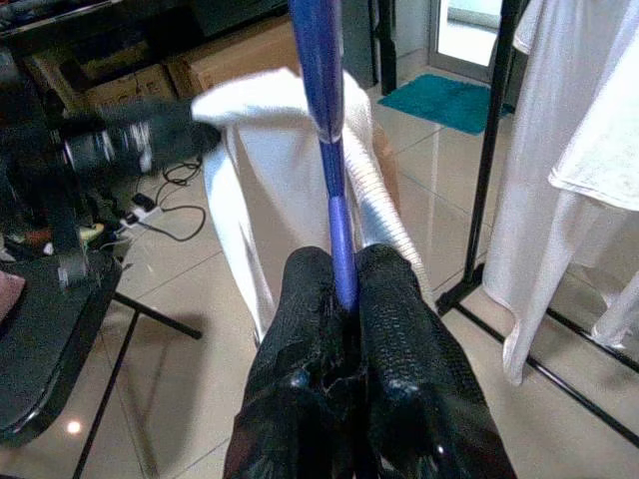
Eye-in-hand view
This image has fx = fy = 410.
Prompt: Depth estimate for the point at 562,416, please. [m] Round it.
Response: 0.81 m

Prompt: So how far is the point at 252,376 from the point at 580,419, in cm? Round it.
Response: 97 cm

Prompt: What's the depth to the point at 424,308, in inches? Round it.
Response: 3 in

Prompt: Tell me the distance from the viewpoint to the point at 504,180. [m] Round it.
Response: 0.80 m

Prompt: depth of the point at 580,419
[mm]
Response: 800 mm

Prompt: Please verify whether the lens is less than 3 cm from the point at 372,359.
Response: no

